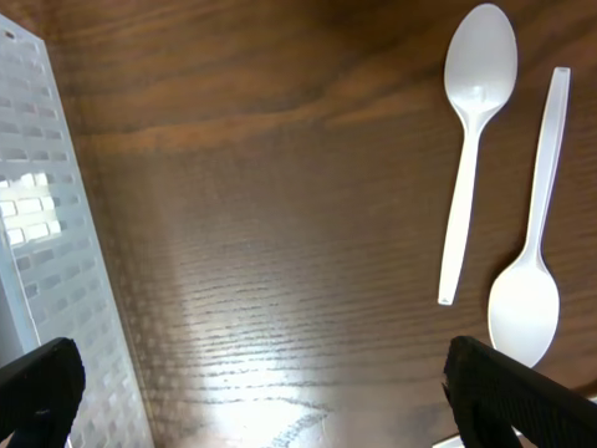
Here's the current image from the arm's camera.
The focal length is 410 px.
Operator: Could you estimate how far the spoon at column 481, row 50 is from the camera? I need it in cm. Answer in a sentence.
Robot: The distance from the camera to the spoon at column 481, row 50 is 21.8 cm.
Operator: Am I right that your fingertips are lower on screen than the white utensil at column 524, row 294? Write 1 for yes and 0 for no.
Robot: 1.
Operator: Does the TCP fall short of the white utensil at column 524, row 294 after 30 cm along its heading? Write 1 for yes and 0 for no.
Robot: 0
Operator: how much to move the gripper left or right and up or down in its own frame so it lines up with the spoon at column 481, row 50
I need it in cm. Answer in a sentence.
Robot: The sideways and vertical offset from the gripper's axis to the spoon at column 481, row 50 is 12.2 cm to the right and 6.6 cm up.
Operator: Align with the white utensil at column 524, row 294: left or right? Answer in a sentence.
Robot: To line up with the white utensil at column 524, row 294, the gripper must shift right.
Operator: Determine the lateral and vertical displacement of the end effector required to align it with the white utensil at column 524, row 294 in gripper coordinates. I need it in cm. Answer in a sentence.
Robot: To line the gripper up with the white utensil at column 524, row 294 in its own frame, it should move 15.2 cm to the right and 6.1 cm down.
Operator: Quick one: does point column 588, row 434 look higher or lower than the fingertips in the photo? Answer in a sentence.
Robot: Point column 588, row 434 is lower in the photo.
